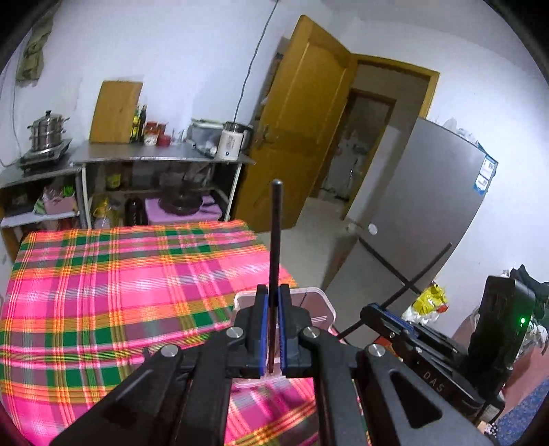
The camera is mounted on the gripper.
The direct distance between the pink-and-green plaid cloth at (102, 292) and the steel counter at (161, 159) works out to 35.4 inches.
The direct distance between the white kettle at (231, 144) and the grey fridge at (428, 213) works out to 46.2 inches.
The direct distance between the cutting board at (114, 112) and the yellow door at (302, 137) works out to 57.6 inches.
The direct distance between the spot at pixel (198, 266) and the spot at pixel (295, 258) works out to 57.0 inches.
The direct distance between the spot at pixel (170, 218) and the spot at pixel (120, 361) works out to 44.5 inches.
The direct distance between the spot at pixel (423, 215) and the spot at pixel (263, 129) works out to 46.0 inches.
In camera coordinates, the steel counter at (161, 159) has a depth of 39.0 inches.
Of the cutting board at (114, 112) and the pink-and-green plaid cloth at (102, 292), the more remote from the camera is the cutting board.
